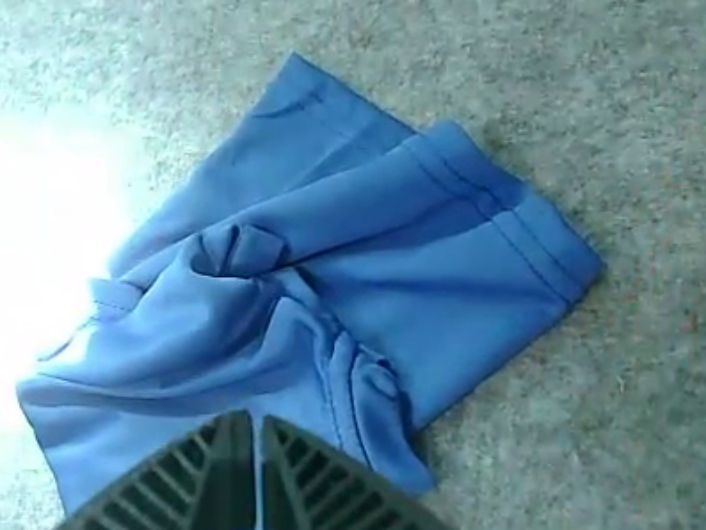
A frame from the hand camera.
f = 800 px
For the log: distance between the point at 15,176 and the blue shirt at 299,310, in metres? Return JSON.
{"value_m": 0.199}
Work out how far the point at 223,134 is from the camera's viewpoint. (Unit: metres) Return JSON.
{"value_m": 0.363}
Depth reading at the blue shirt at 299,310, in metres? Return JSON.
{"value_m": 0.281}
